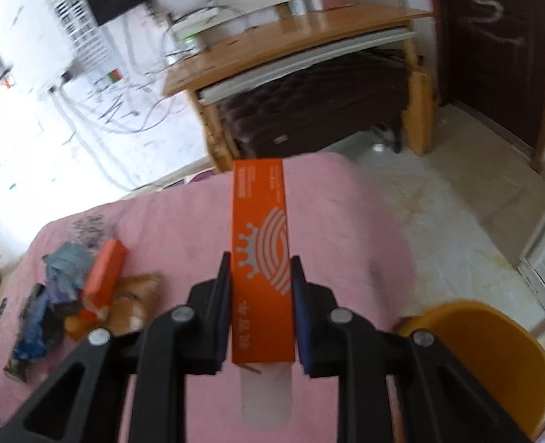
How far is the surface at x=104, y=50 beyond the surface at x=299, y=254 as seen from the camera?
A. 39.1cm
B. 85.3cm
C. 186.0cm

B.

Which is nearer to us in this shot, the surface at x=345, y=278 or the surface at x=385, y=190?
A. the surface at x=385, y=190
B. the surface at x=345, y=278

B.

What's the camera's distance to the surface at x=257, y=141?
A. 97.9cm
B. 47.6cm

A.

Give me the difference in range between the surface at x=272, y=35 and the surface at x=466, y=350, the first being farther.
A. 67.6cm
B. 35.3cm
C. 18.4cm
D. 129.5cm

A.

